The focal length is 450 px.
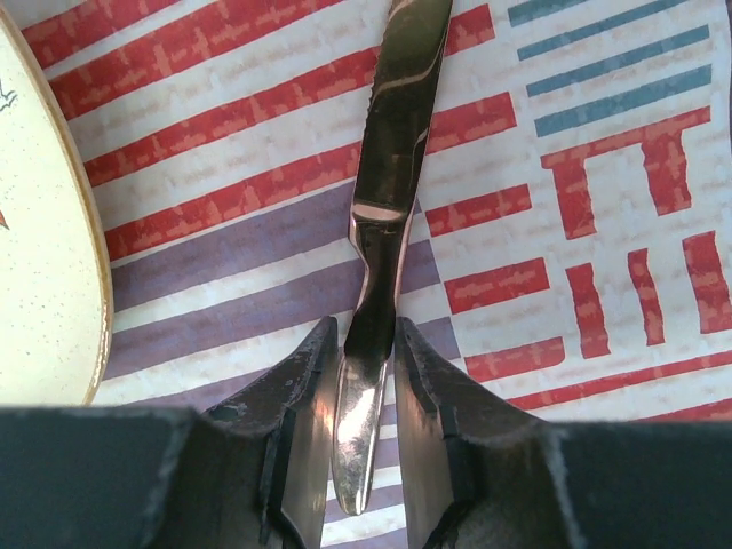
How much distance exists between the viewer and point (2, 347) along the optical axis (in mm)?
160

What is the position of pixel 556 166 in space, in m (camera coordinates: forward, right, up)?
(0.133, 0.056, 0.032)

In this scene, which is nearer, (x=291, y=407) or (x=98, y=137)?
(x=291, y=407)

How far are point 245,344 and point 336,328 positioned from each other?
38 mm

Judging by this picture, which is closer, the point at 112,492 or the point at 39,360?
the point at 112,492

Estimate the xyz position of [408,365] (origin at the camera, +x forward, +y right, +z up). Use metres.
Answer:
(0.103, 0.009, -0.021)

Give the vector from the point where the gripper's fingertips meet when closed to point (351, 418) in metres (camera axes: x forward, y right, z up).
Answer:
(0.005, -0.004, -0.033)

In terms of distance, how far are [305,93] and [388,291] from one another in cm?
6.6

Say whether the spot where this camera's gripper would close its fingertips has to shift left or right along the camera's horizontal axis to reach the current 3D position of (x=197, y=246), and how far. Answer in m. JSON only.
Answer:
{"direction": "left", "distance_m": 0.057}

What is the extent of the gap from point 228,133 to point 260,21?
0.113 ft

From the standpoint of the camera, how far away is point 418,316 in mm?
149

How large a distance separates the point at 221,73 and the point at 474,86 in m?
0.08

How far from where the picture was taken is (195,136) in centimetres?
14.3

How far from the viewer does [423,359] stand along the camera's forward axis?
10.4 centimetres

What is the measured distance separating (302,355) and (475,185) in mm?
73

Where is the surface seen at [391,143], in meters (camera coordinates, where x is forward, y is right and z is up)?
(0.132, 0.007, 0.039)

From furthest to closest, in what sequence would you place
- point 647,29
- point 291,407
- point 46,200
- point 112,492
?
point 46,200 → point 647,29 → point 291,407 → point 112,492

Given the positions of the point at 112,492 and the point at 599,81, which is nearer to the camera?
the point at 112,492

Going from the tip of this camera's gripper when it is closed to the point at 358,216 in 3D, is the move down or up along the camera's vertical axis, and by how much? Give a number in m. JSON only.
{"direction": "up", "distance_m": 0.035}

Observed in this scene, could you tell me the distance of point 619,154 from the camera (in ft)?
0.43

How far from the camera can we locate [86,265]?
137mm

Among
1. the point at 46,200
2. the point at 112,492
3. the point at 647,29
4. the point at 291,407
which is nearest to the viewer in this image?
the point at 112,492

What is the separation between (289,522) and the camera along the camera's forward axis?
0.209 feet

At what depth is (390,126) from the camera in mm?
131

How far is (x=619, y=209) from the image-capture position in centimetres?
13.4

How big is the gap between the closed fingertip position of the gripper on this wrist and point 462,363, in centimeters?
3.6

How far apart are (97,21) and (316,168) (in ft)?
0.27
